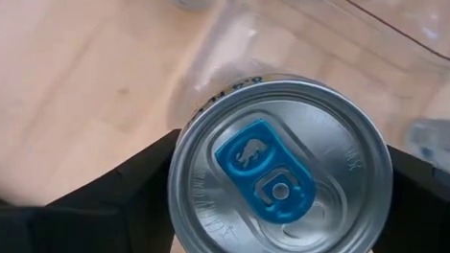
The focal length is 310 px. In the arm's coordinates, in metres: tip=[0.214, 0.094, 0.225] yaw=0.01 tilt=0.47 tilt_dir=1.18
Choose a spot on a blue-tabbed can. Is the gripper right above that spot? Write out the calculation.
Blue-tabbed can: at (279, 170)
Spot straight below the gripper: (268, 145)
Error right in the image ≈ -0.006 m (measured parallel to the ground, though from here the point appears right of the landing spot)
Error up in the image ≈ -0.004 m
Image right, in the arm's axes = (cos(yaw), sin(yaw)) = (cos(0.01), sin(0.01)) = (1.000, 0.010)
Image up, in the arm's axes = (-sin(yaw), cos(yaw)) = (-0.010, 1.000)
Move = error right × image right + error up × image up = -0.006 × (1.000, 0.010) + (-0.004) × (-0.010, 1.000) = (-0.006, -0.004) m
New position = tip + move = (0.214, 0.094) + (-0.006, -0.004) = (0.208, 0.090) m
Length of the move = √((-0.006)² + (-0.004)²) = 0.007 m
Lined up (within 0.02 m)? 0.007 < 0.02, so yes
